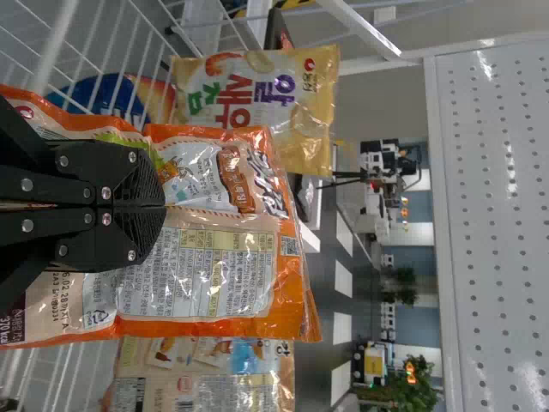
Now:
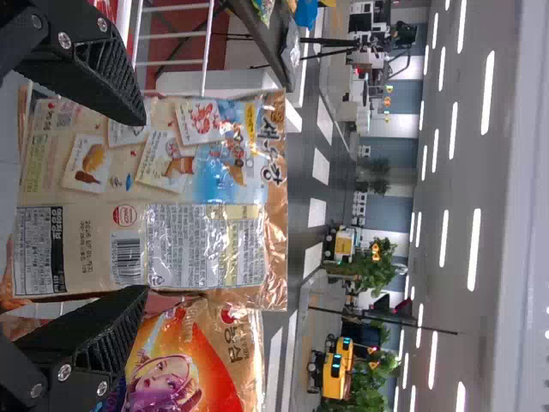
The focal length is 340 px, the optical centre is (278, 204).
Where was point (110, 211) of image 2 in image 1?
[175, 381]
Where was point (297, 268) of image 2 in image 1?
[323, 392]
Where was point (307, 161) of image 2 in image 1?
[328, 275]
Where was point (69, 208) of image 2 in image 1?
[149, 378]
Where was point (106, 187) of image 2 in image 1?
[174, 363]
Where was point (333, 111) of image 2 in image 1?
[351, 223]
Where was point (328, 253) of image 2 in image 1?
[357, 374]
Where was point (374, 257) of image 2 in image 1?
[409, 379]
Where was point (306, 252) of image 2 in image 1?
[333, 374]
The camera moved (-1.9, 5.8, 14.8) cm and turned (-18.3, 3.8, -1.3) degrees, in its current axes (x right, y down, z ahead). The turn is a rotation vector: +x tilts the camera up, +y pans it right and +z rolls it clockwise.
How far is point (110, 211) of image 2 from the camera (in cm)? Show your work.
In image 1: (175, 381)
Lens distortion: small
Without the rotation = (175, 381) rotated by (18.3, -3.8, 1.3) degrees = (159, 259)
Disparity in x = 159 − 110 = 49 px
Pixels from centre = 159 − 278 = -119 px
Depth = (focal length × move right − pixels from centre × move ahead) ÷ disparity = (340 × (-1.9) − (-119) × 14.8) ÷ 49 = (-646 − (-1761.2)) ÷ 49 = 1115.2 ÷ 49 = 22.8 cm
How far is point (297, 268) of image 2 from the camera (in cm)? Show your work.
In image 1: (323, 392)
Lens distortion: small
Without the rotation = (323, 392) rotated by (18.3, -3.8, 1.3) degrees = (294, 268)
Disparity in x = 294 − 297 = -3 px, too small to triangulate
Depth by eye ≈ 502.8 cm
